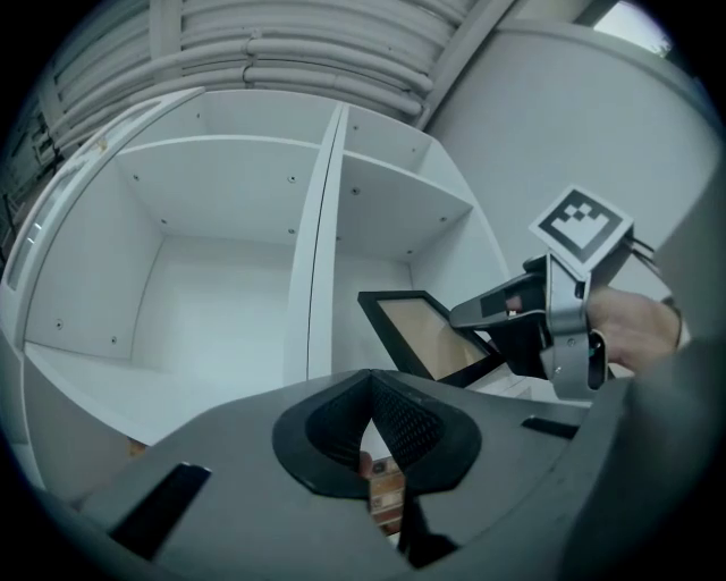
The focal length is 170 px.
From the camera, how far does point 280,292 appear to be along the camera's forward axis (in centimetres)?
33.5

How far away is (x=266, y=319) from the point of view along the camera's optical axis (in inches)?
12.12

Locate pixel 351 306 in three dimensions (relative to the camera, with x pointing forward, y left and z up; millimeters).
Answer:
(377, 33, -39)

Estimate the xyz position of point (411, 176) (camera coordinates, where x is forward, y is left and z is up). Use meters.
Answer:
(0.227, -0.068, 0.171)

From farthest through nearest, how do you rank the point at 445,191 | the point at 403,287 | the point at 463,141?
1. the point at 463,141
2. the point at 403,287
3. the point at 445,191

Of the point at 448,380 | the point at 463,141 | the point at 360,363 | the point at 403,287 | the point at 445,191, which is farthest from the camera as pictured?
the point at 463,141

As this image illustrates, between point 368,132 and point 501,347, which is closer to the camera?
point 501,347

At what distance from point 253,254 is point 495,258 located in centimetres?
47.4

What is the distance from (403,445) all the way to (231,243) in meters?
0.451

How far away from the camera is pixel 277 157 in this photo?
0.601 ft

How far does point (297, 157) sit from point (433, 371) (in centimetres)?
30.2

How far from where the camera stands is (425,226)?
0.333 metres

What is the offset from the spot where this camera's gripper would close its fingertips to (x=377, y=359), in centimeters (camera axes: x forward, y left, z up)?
(24.6, -1.7, -9.8)

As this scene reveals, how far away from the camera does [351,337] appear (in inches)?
13.92

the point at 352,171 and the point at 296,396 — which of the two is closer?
the point at 296,396

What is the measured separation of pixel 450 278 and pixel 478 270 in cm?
6.6

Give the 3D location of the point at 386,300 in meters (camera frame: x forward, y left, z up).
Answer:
(0.217, -0.026, -0.014)

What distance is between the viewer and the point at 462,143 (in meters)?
0.653

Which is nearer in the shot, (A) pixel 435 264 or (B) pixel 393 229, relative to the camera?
(B) pixel 393 229

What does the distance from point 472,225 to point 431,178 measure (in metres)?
0.222

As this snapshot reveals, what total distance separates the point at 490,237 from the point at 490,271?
0.063 meters

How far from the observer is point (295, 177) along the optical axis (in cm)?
21.7

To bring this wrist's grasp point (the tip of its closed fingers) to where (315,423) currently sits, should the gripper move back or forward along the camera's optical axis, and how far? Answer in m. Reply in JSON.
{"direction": "back", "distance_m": 0.056}

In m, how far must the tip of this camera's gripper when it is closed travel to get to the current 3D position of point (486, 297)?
0.119

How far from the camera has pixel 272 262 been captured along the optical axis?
348mm

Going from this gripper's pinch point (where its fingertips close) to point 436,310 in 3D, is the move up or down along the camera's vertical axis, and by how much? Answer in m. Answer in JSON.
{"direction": "up", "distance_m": 0.025}

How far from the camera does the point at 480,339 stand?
184 mm
